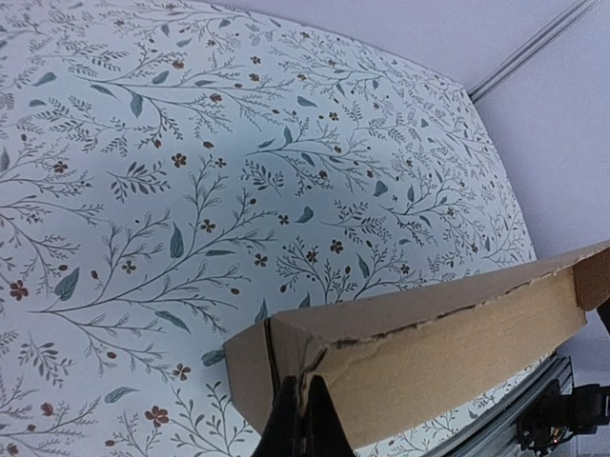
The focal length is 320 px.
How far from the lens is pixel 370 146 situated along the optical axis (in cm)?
46.4

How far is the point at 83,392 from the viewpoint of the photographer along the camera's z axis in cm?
20.2

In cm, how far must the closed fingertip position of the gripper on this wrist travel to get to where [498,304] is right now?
12.8

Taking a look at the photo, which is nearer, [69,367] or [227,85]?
[69,367]

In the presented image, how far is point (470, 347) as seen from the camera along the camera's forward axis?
0.459 feet

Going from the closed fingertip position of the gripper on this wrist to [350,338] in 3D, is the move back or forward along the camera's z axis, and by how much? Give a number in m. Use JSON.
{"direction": "back", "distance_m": 0.022}

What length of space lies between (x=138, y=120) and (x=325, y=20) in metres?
0.411

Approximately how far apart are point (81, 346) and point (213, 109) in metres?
0.294

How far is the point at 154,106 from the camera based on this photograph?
1.091 ft

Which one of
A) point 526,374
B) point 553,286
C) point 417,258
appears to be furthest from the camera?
point 526,374

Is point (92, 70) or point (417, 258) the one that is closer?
point (92, 70)

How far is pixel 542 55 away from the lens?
59.0 cm

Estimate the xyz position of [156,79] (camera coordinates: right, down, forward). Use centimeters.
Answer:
(-17.9, -17.7, 34.6)

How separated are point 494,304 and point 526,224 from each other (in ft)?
2.234

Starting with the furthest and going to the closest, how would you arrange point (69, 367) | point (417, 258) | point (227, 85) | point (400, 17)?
1. point (400, 17)
2. point (417, 258)
3. point (227, 85)
4. point (69, 367)

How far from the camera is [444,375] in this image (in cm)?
13.1

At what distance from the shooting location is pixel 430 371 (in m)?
0.129

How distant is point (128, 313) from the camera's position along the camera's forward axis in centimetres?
24.6

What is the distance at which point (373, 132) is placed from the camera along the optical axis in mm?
479

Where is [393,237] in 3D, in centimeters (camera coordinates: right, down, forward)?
(11.9, 1.8, 41.3)

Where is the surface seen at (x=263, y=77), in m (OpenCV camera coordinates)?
(-0.054, -0.206, 0.424)

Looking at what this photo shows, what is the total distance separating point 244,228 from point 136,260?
0.113 meters

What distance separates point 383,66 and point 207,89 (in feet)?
1.258

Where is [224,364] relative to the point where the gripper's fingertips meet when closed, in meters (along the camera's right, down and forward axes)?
(-0.070, 0.073, 0.174)

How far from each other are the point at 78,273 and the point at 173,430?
159 mm

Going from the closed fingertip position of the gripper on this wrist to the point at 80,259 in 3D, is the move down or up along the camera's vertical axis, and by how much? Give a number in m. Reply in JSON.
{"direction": "up", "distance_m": 0.021}

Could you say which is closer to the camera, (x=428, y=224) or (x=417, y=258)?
(x=417, y=258)
